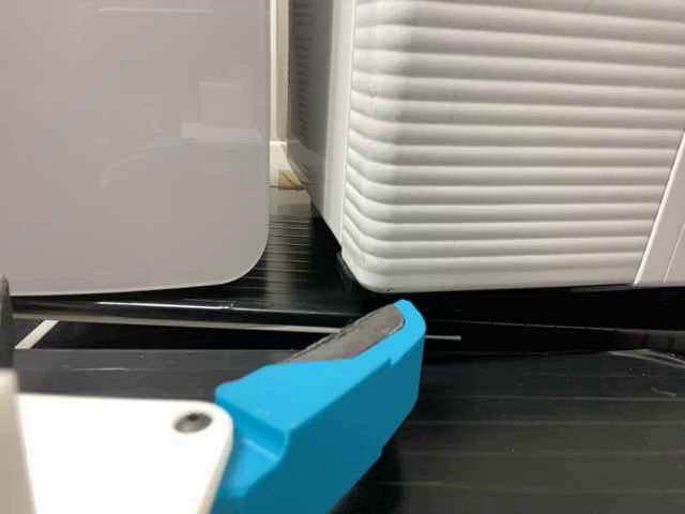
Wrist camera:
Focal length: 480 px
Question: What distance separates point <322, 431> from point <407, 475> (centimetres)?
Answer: Estimated: 12.1 cm.

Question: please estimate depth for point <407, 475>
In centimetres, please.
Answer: It's about 19.2 cm away.

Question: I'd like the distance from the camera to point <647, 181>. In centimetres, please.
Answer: 24.6 cm or so.

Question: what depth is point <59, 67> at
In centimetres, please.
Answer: Estimated at 22.6 cm.

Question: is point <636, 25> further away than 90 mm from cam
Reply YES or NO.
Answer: YES

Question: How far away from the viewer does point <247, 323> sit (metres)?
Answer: The depth is 0.294 m.

